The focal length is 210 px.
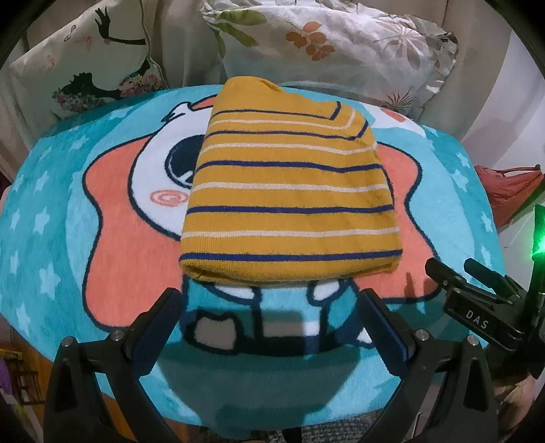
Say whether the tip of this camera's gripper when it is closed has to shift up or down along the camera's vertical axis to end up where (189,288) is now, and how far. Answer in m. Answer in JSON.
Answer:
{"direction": "down", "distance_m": 0.022}

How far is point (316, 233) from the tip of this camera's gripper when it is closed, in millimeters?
62

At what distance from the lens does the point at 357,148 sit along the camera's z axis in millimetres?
193

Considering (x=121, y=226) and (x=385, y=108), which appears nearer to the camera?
(x=121, y=226)

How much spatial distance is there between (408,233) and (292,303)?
174mm

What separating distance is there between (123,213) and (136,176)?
56 mm

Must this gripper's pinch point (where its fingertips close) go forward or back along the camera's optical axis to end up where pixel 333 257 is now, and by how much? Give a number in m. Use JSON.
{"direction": "forward", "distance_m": 0.034}

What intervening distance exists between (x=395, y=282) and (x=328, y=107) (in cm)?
22.9

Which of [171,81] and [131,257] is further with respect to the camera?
[171,81]

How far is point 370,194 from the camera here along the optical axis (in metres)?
0.18

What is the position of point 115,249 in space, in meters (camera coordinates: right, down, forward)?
(-0.173, 0.024, 0.188)

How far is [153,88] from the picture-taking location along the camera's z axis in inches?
13.15

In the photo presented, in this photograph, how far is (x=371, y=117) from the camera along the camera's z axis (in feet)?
1.07

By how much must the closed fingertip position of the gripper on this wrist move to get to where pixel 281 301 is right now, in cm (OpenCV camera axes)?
(1.1, 3.3, 5.4)

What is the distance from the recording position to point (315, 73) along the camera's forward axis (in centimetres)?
30.6

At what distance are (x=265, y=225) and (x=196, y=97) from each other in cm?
30.6

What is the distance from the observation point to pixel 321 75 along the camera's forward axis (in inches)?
12.06

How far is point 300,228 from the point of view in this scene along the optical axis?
169 mm

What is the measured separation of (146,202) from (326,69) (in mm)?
368

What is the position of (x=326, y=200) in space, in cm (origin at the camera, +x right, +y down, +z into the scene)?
(5.0, -2.5, 18.0)

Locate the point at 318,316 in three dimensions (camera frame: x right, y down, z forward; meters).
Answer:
(0.046, 0.083, 0.180)

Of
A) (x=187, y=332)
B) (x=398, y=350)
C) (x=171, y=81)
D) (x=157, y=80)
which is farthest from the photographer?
(x=171, y=81)

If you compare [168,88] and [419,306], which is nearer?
[419,306]

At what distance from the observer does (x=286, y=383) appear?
0.494 ft

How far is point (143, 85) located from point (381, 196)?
47.9 centimetres

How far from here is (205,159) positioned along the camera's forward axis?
7.13 inches

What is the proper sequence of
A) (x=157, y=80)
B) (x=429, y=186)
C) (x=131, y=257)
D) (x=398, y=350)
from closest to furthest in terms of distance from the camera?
(x=398, y=350), (x=131, y=257), (x=429, y=186), (x=157, y=80)
